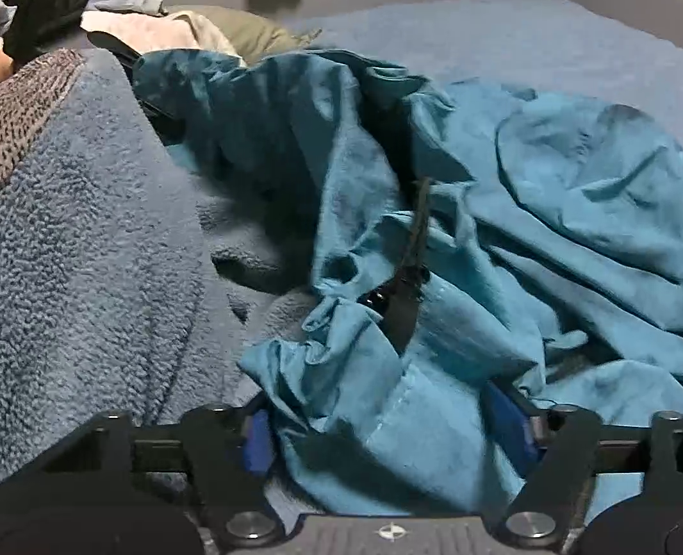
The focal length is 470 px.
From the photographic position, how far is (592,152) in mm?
499

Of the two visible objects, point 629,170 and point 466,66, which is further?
point 466,66

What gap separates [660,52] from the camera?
0.958 meters

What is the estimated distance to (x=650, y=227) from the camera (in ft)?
1.462

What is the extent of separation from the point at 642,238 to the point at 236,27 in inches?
33.40

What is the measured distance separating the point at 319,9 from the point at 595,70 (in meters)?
1.798

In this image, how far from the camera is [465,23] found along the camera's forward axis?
1092 mm

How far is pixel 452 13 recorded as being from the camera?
118.2 centimetres

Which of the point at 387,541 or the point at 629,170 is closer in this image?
the point at 387,541

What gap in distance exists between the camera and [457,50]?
3.035ft

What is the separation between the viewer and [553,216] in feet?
1.571

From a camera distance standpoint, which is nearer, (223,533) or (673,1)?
(223,533)

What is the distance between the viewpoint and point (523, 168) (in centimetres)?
55.4

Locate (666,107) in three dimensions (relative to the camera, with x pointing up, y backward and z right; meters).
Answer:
(0.325, -0.712, 0.602)

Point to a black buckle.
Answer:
(398, 296)

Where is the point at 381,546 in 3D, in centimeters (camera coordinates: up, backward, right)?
(-3.6, -5.7, 0.5)

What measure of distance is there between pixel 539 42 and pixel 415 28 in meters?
0.303

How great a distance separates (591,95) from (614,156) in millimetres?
376
